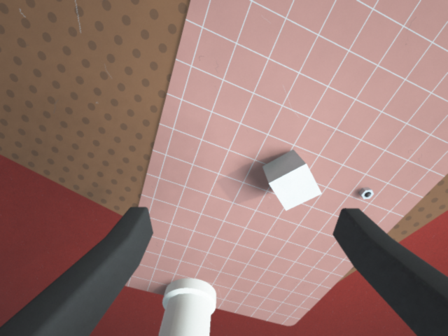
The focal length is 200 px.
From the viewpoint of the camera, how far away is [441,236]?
125.9 cm

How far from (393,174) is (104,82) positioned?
1.134ft

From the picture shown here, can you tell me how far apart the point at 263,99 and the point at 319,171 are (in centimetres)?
11.3

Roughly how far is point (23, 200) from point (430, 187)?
5.749ft

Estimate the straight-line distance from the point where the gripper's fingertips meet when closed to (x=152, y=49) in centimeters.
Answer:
18.4

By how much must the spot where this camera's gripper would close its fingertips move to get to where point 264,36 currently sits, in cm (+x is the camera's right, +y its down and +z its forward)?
(2.7, -14.8, 8.2)

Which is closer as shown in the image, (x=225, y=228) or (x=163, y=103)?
(x=163, y=103)

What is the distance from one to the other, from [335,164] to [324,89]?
0.09 meters

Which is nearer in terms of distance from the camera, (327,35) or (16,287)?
(327,35)

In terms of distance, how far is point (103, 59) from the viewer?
191 millimetres

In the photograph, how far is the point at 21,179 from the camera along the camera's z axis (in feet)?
3.65

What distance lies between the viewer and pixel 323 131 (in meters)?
0.22

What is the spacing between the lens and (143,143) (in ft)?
0.75

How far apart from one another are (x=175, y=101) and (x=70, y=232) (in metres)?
1.53

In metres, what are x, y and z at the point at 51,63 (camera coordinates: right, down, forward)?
(-0.171, -0.104, 0.193)

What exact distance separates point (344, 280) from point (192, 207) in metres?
1.71

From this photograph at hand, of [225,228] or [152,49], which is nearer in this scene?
[152,49]

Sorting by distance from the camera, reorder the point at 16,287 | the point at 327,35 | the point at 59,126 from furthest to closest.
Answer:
1. the point at 16,287
2. the point at 59,126
3. the point at 327,35

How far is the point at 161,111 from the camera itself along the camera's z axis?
0.21 m

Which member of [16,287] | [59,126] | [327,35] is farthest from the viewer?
[16,287]

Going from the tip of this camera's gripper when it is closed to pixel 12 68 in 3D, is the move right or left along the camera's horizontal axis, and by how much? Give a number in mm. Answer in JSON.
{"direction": "left", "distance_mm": 222}

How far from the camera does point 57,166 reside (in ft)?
0.80

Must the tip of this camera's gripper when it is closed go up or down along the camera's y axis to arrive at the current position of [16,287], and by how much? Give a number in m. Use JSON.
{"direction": "down", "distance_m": 0.925}

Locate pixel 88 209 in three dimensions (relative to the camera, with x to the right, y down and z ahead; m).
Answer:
(-0.833, 0.252, 1.200)

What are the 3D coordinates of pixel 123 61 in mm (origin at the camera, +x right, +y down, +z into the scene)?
(-99, -105, 192)

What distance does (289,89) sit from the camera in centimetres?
19.8

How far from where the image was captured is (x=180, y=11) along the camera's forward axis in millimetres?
174
